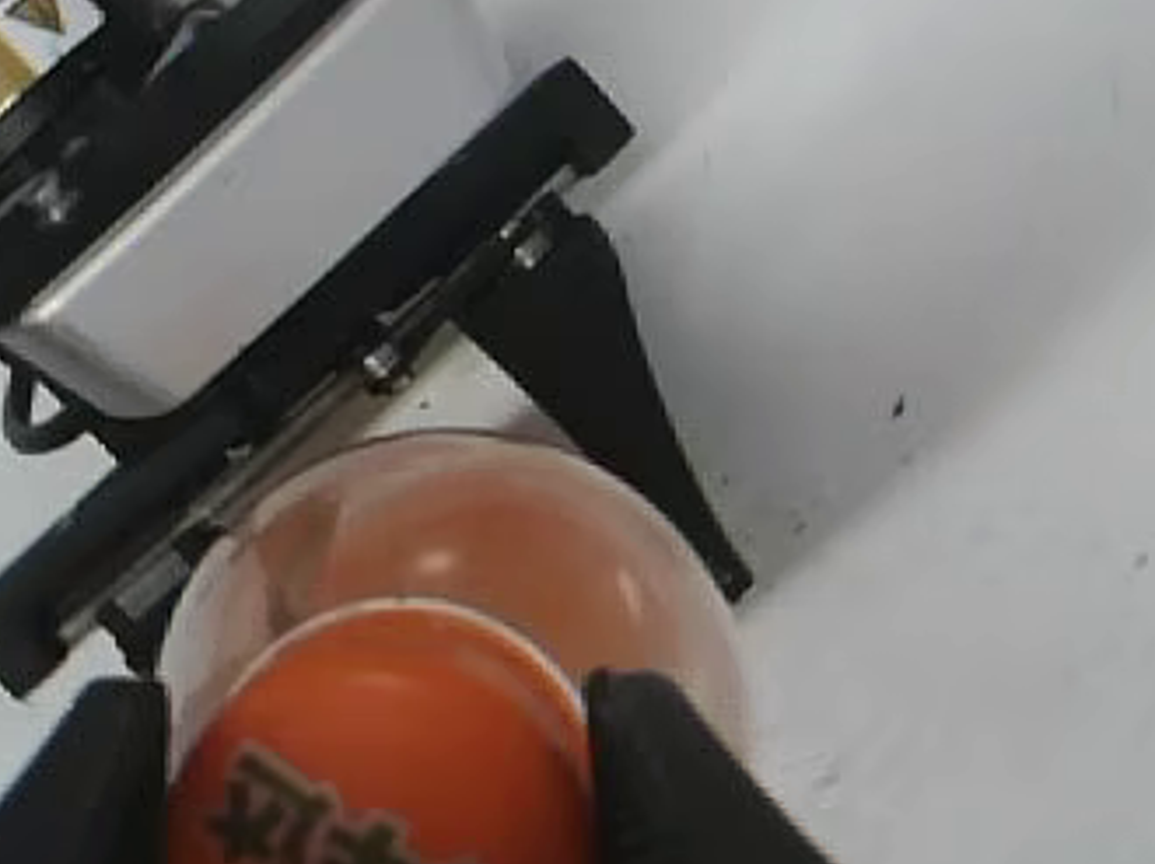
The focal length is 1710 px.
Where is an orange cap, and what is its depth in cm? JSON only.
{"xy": [379, 827], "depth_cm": 10.6}
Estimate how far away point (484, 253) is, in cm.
28.8
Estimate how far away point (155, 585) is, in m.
0.293
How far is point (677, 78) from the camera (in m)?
0.344
